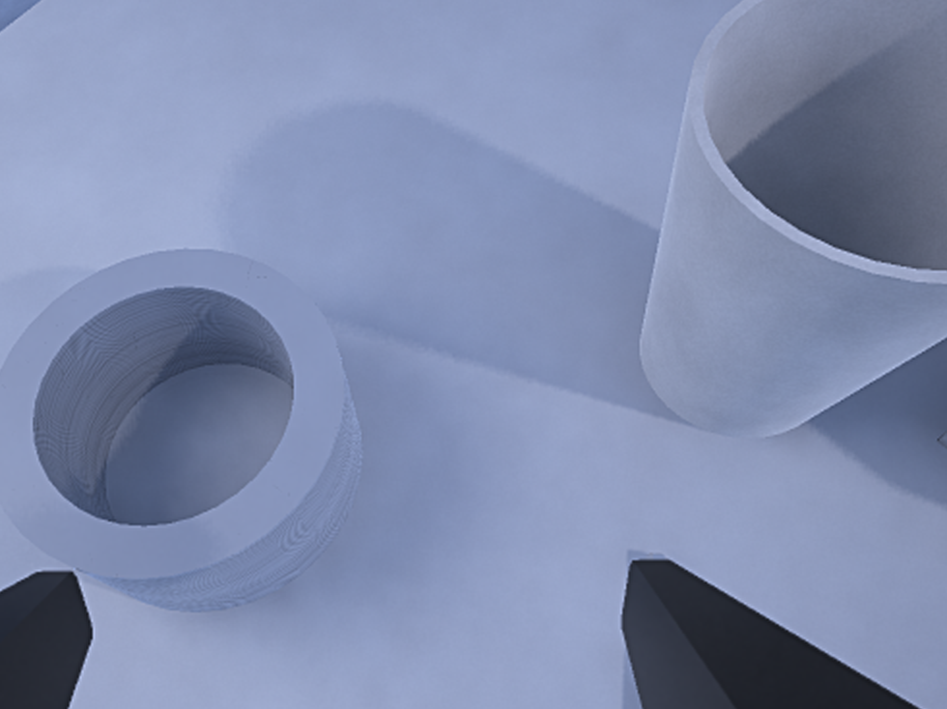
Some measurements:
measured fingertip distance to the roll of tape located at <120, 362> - 16.5 cm.
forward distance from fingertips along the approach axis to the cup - 14.3 cm.
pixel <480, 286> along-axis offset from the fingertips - 18.1 cm.
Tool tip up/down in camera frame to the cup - Up.
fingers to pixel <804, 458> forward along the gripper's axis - 12.1 cm.
